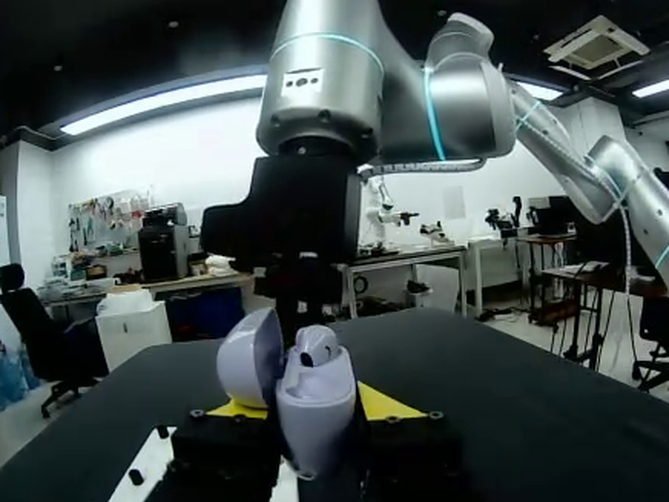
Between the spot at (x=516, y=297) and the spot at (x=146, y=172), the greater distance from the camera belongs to the spot at (x=516, y=297).
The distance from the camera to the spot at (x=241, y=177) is 3.01 metres.
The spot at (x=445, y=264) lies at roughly 2.79 metres from the camera.
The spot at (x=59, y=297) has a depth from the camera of 2.17 metres.
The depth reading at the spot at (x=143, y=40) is 2.24 metres.
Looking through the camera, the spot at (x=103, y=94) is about 2.51 metres away.
